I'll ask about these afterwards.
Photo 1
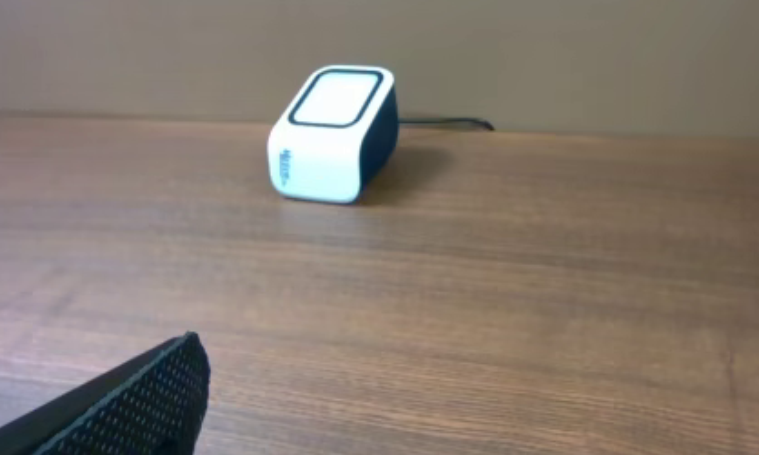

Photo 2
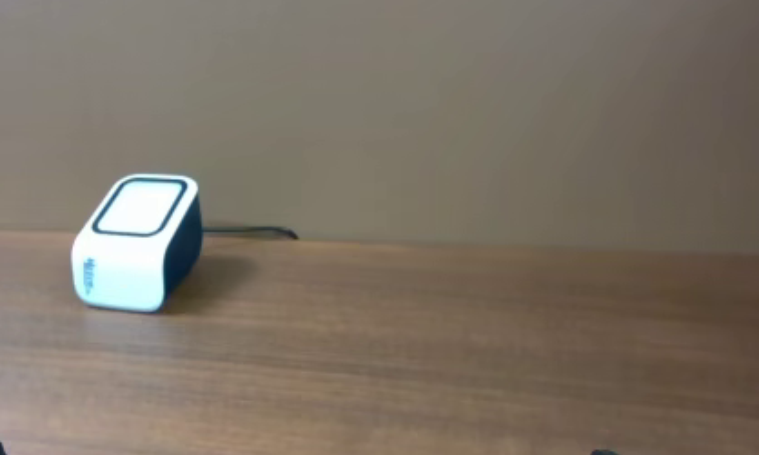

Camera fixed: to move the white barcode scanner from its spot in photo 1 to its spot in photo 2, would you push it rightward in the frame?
no

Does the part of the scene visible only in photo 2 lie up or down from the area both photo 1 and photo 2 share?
up

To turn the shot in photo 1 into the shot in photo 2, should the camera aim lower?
no

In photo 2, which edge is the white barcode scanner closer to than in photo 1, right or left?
left

